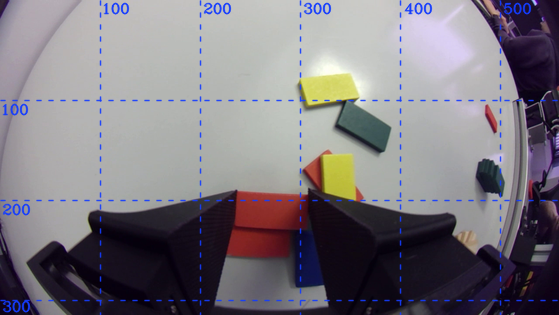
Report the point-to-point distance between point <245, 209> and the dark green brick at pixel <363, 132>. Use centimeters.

My estimate is 10 cm.

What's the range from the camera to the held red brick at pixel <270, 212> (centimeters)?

That's 13 cm.

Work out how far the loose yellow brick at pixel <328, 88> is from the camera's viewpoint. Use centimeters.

13 cm.

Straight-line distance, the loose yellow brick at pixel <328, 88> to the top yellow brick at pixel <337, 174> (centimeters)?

About 6 cm.

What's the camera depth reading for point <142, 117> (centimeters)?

The depth is 13 cm.

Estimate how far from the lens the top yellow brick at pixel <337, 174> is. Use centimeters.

I'd say 11 cm.

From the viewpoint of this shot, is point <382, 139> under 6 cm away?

No.

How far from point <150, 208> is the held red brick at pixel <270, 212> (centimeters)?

About 9 cm.

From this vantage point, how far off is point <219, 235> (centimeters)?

About 10 cm.

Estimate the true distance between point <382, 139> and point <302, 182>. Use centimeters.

Just about 7 cm.

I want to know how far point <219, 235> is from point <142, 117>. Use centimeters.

It comes to 10 cm.

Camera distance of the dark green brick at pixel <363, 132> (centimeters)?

13 cm from the camera.

